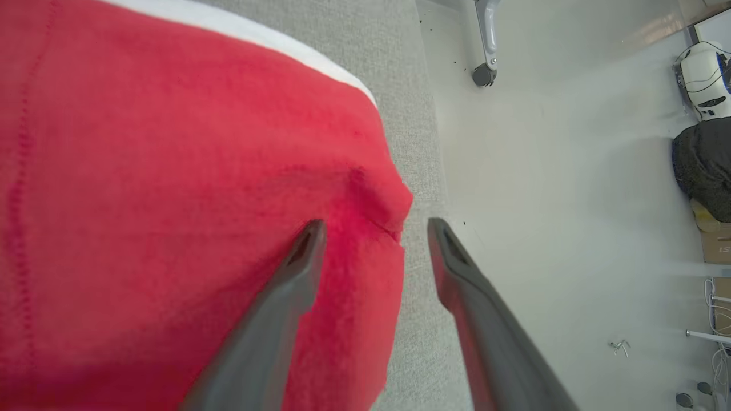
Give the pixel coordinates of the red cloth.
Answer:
(172, 200)

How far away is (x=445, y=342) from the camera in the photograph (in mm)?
190

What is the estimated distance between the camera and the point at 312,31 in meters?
0.164

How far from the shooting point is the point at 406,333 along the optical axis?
0.176 metres

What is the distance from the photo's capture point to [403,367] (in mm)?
172

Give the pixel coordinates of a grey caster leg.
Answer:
(485,71)

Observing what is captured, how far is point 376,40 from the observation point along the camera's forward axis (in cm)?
20.1

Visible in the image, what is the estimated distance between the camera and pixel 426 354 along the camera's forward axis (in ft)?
0.597

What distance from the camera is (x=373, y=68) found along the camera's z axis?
0.191 meters

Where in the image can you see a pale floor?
(571,172)

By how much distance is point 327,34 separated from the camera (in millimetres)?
171
